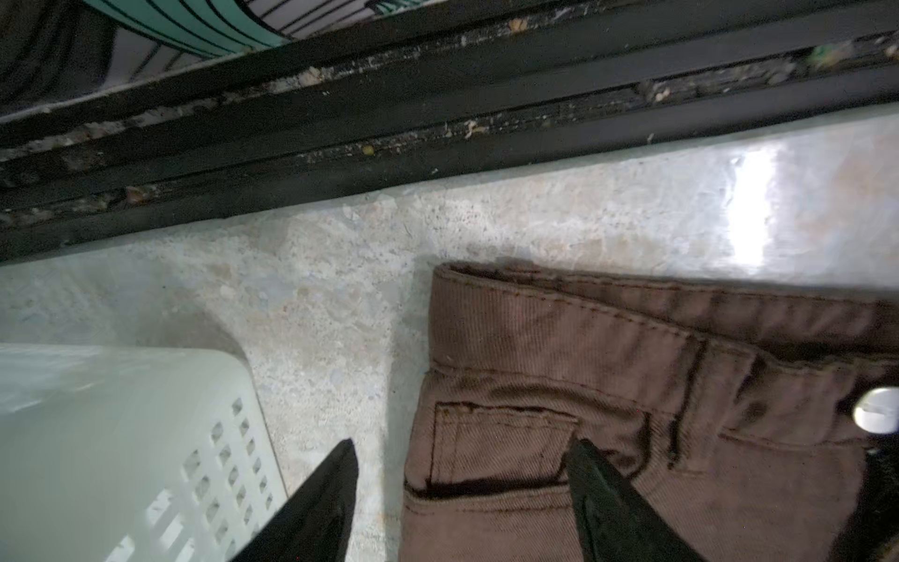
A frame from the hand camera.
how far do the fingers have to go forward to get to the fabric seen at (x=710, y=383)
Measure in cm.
Approximately 2.0cm.
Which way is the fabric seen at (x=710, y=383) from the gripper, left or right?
Easy: right.
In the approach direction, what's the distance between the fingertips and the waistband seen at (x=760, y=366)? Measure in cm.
Approximately 1.9cm.
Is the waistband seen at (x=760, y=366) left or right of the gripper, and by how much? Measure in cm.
It comes to 10.2cm right.
